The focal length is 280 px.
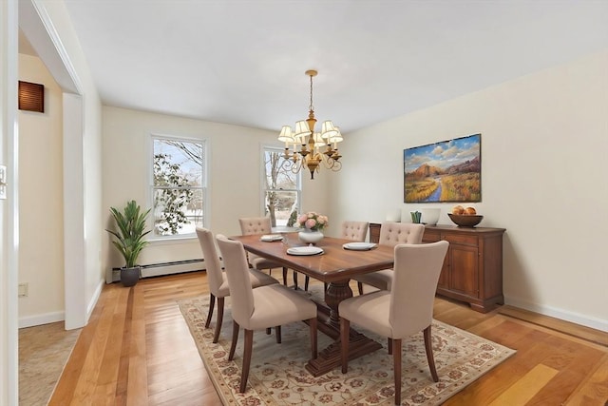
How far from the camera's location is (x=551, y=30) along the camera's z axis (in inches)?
90.4

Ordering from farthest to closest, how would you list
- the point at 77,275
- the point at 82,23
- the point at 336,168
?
1. the point at 336,168
2. the point at 77,275
3. the point at 82,23

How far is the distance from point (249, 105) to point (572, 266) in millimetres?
4156

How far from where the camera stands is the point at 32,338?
2406mm

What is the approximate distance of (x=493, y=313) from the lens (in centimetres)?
300

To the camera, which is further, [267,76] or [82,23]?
[267,76]

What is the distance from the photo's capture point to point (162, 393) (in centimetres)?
175

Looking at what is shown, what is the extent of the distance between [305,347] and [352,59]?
2648mm

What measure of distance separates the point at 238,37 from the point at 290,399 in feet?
8.87

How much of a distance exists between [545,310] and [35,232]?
5123 mm

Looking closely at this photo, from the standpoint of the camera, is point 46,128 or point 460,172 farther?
point 460,172

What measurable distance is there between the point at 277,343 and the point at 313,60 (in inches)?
103

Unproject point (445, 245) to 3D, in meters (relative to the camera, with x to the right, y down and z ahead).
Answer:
(0.87, 0.26, 1.74)

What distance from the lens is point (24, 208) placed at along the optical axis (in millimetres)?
2590

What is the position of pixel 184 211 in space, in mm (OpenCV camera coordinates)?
(-2004, 144, 4730)

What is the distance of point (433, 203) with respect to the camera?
3996mm

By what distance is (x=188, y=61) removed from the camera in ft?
9.12

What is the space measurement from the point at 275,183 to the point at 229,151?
107cm

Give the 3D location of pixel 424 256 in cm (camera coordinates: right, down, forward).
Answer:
(70, 31, 164)

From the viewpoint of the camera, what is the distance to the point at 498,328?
2.62m

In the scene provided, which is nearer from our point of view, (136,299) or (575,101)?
(575,101)

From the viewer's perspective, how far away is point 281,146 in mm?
5500

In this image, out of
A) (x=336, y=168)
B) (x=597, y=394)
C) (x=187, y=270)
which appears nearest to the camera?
(x=597, y=394)
